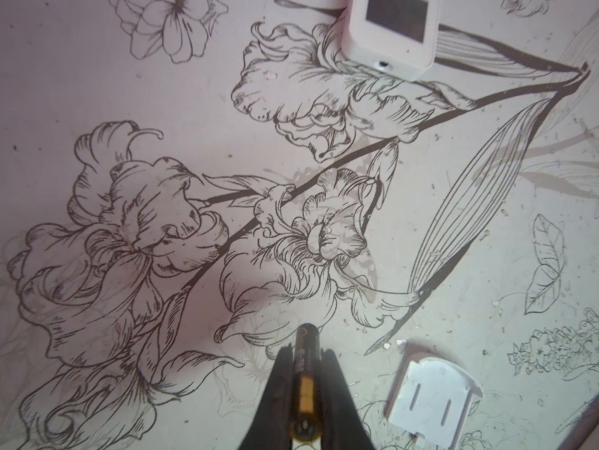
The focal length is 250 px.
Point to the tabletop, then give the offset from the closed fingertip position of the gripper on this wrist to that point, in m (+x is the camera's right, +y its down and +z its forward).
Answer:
(58, 78), offset (-0.115, -0.114, 0.026)

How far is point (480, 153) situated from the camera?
16.8 cm

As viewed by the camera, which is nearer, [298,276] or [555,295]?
[298,276]

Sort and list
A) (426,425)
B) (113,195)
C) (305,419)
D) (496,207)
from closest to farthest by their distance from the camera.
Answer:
(305,419) < (113,195) < (426,425) < (496,207)

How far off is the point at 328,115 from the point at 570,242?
197 mm

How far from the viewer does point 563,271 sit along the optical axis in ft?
0.578

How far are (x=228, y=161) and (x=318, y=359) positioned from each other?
3.86 inches

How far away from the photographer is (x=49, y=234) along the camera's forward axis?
0.382ft

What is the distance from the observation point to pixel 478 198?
0.165 metres

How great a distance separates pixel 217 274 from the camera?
0.130 meters

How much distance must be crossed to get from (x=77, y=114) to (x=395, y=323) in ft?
0.635

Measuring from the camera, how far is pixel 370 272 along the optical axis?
0.481ft

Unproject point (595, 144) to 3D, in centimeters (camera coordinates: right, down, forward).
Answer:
(23.1, -5.9, 19.1)

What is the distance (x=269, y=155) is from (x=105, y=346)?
11.5 centimetres

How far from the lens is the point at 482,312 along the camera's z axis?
0.526ft

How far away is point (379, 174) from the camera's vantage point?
0.497 ft

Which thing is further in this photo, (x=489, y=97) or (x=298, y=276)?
(x=489, y=97)

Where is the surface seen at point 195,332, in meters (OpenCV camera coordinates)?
(-0.051, 0.049, 0.126)
